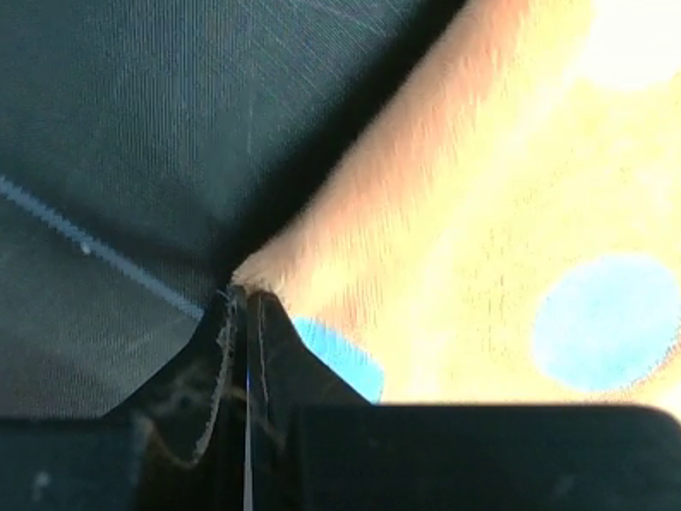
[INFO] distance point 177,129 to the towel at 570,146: 8.7 centimetres
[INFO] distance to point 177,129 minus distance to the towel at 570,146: -2.1 centimetres
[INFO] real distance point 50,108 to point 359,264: 7.4 centimetres
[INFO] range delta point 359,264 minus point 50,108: 3.0 centimetres
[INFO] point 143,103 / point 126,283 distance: 4.4 centimetres
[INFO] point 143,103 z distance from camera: 13.0 centimetres
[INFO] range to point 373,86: 14.3 centimetres
